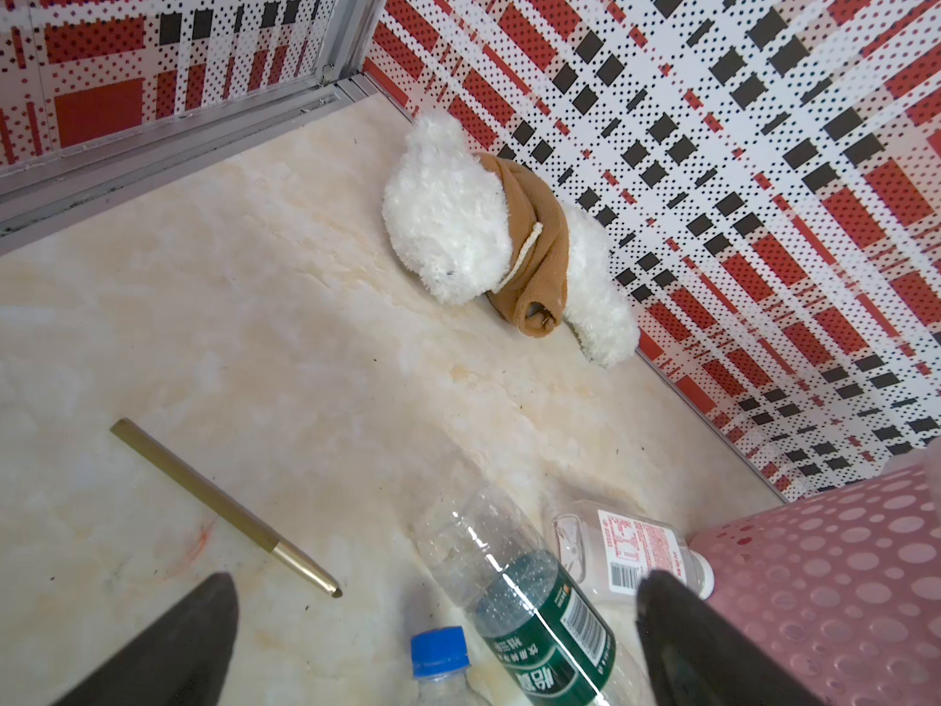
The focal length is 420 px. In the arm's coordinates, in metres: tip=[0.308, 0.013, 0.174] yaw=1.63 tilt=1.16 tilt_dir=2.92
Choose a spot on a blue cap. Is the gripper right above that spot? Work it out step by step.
Blue cap: pixel (436, 647)
Spot straight below the gripper: (265, 637)
Gap right in the image ≈ 0.080 m
Gap up in the image ≈ -0.004 m
Image right, in the arm's axes = (cos(yaw), sin(yaw)) = (cos(1.63), sin(1.63)) = (-0.059, 0.998)
Image up, in the arm's axes = (-sin(yaw), cos(yaw)) = (-0.998, -0.059)
Move = gap right × image right + gap up × image up = 0.080 × (-0.059, 0.998) + (-0.004) × (-0.998, -0.059) = (-0.001, 0.080) m
Goal = tip + move = (0.308, 0.013) + (-0.001, 0.080) = (0.307, 0.093) m
Distance to move = √((-0.001)² + 0.080²) = 0.080 m
Lined up (within 0.02 m)? 0.080 ≥ 0.02, so no
